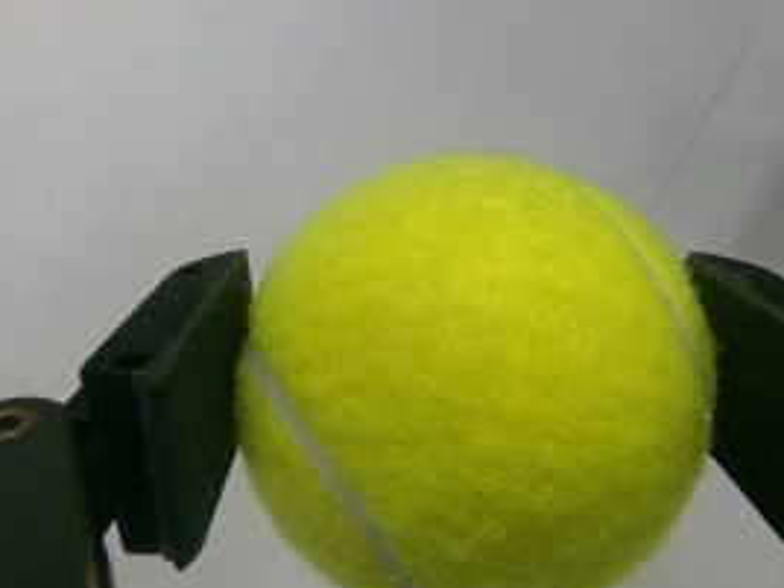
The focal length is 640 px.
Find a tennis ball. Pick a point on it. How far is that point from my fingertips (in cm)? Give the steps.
Where the fingertips would meet: pixel (452, 323), depth ≈ 10.8 cm
Tennis ball: pixel (472, 408), depth ≈ 7.9 cm
Forward = object depth - fingertip depth = 7.9 - 10.8 = -2.9 cm
Right of the fingertips ≈ 0.1 cm
Down from the fingertips ≈ 1.2 cm
Distance = √(forward² + right² + down²) = √((-2.9)² + 0.1² + 1.2²) = 3.1 cm
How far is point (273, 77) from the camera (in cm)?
27.8
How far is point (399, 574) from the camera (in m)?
0.085
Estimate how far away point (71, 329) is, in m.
0.206
